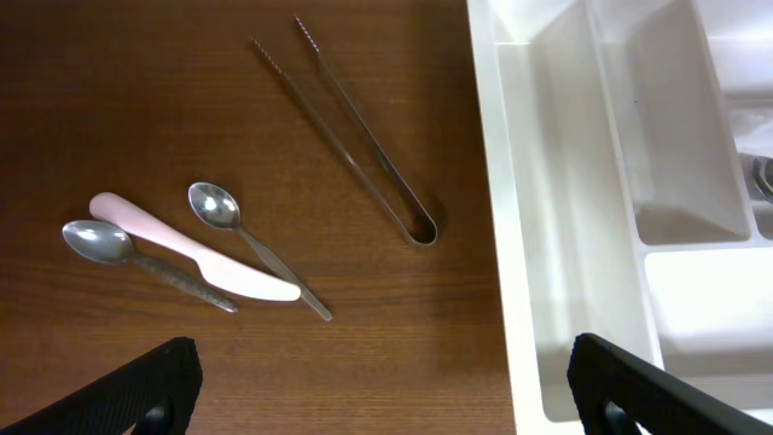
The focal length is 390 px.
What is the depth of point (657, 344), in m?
0.242
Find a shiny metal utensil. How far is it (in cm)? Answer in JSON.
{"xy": [423, 239], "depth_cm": 29.9}
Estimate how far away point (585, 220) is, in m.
0.295
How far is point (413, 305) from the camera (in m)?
0.289
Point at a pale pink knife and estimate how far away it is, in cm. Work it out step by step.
Pixel: (226, 273)
Opposite edges: (91, 202), (285, 300)
Apparent size = sqrt((285 - 91)**2 + (300 - 202)**2) = 217 px
Real size ~ 16.7 cm
Depth = focal length * real size / apparent size = 390 * 16.7 / 217 = 30.0 cm
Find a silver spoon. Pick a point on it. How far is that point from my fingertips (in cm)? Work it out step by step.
Where the fingertips would meet: pixel (383, 357), depth ~ 9.5 cm
Silver spoon: pixel (213, 203), depth ~ 28.3 cm
Forward = object depth - fingertip depth = 28.3 - 9.5 = 18.8 cm
Right of the fingertips ~ -12.5 cm
Down from the fingertips ~ -4.5 cm
Distance = sqrt(forward**2 + right**2 + down**2) = sqrt(18.8**2 + (-12.5)**2 + (-4.5)**2) = 23.0 cm
